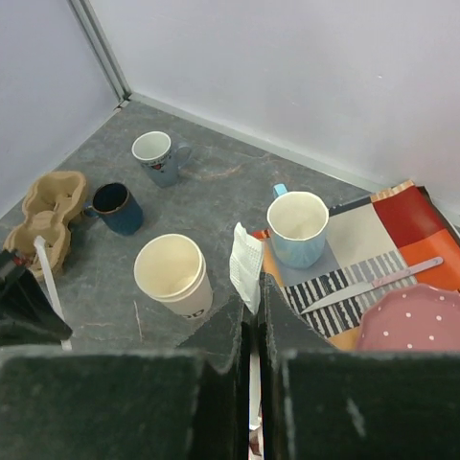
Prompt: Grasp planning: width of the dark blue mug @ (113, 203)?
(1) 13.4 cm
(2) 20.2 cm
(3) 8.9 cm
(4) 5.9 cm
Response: 3

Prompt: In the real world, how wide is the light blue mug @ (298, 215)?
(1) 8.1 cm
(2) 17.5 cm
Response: 1

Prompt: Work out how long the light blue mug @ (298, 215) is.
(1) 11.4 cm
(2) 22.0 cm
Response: 1

